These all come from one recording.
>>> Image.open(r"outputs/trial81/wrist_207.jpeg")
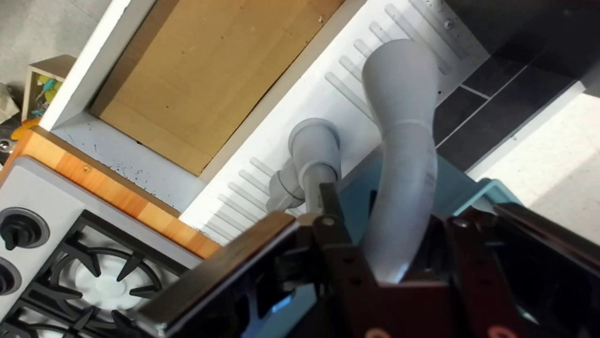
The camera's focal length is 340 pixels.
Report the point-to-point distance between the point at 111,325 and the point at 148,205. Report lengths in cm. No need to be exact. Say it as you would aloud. sixteen centimetres
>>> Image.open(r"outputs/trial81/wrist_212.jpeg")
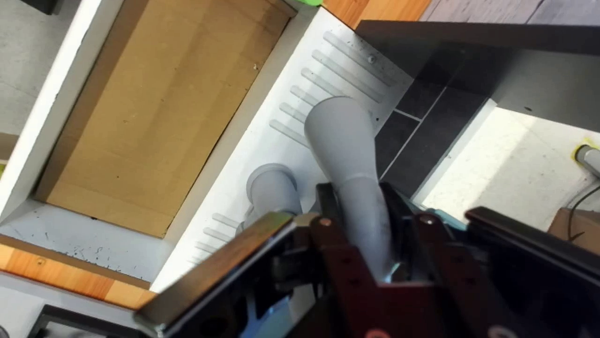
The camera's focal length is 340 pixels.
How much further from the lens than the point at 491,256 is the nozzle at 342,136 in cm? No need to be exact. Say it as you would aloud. five centimetres
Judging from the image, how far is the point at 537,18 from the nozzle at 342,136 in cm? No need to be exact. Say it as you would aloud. fourteen centimetres
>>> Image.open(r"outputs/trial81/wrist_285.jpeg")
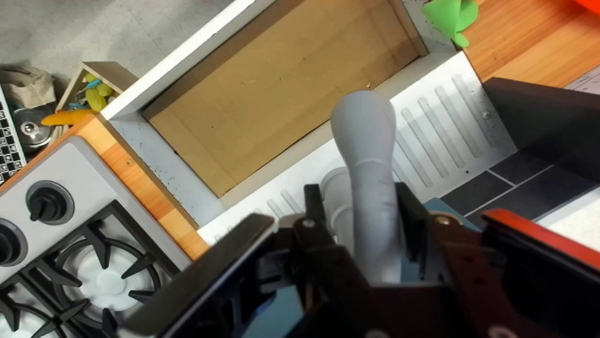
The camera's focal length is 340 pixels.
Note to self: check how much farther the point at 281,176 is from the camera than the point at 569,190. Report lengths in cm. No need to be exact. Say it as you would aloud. ten centimetres
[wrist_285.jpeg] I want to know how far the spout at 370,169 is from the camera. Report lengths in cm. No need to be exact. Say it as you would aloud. sixteen centimetres
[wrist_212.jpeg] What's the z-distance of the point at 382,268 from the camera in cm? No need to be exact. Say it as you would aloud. fourteen centimetres
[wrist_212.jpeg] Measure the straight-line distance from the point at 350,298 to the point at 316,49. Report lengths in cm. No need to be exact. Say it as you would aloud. twenty-seven centimetres
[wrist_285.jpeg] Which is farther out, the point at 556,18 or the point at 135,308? the point at 135,308
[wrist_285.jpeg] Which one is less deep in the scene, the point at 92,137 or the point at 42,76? the point at 92,137
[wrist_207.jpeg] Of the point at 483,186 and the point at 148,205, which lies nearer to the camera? the point at 483,186
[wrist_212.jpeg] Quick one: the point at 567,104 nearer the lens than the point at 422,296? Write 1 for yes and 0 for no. 0
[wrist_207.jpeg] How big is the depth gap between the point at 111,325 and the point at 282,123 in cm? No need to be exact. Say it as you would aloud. seven centimetres
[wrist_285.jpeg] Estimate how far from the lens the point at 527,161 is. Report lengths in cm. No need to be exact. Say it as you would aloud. thirty-three centimetres
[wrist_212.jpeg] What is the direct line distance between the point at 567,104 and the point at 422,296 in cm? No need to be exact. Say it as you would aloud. sixteen centimetres
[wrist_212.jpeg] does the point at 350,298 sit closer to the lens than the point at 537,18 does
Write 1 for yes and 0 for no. 1
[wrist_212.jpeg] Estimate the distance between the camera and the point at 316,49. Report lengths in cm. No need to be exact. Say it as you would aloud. thirty-one centimetres
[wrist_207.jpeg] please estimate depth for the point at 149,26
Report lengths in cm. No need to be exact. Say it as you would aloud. thirty-seven centimetres
